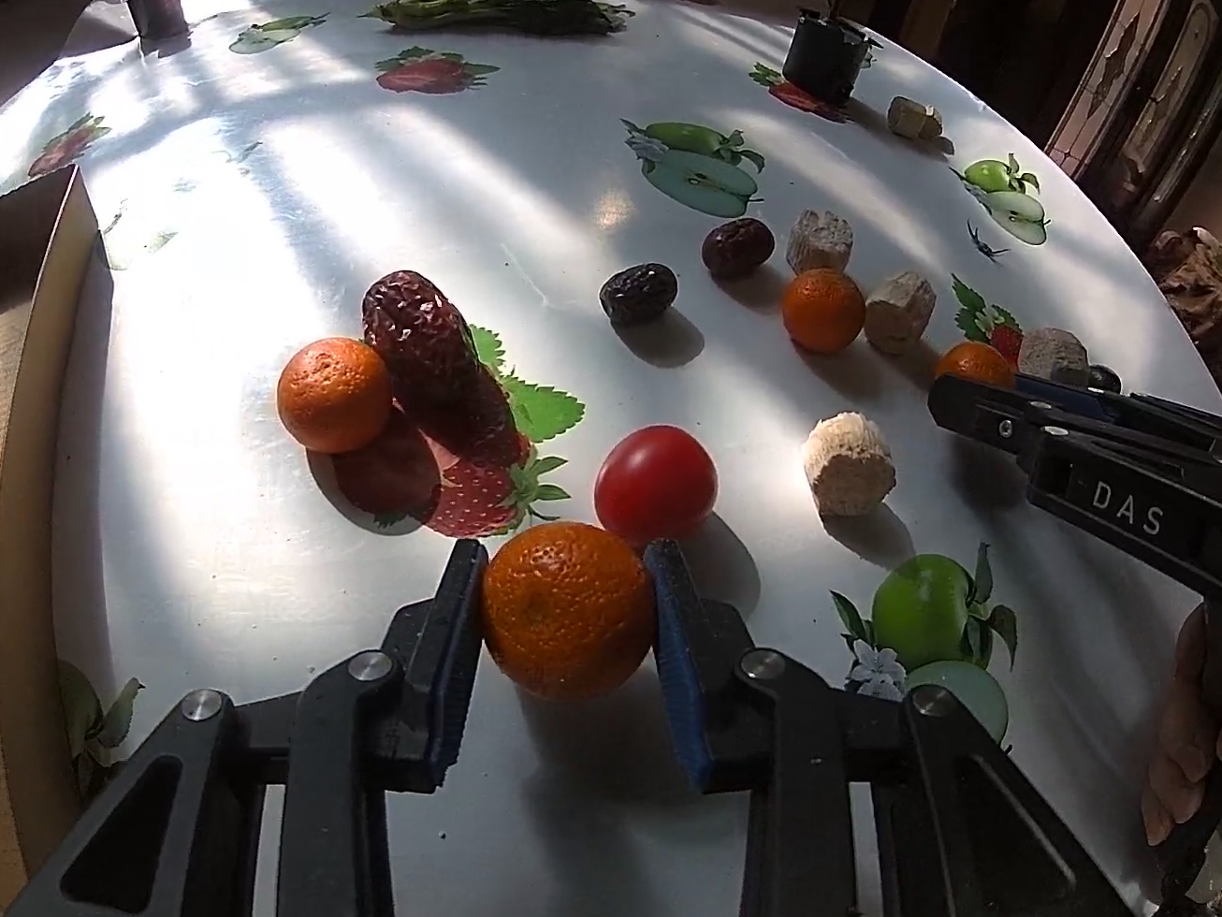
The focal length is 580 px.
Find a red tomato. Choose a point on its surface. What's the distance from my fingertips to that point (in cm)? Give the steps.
Where the fingertips would meet: pixel (565, 555), depth ≈ 13.1 cm
Red tomato: pixel (655, 483), depth ≈ 13.4 cm
Ahead = object depth − fingertip depth = 13.4 − 13.1 = 0.3 cm
Right of the fingertips ≈ 2.1 cm
Down from the fingertips ≈ -1.6 cm
Distance = √(ahead² + right² + down²) = √(0.3² + 2.1² + (-1.6)²) = 2.7 cm
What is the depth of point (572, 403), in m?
0.174
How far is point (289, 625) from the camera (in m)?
0.125
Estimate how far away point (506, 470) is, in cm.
15.9
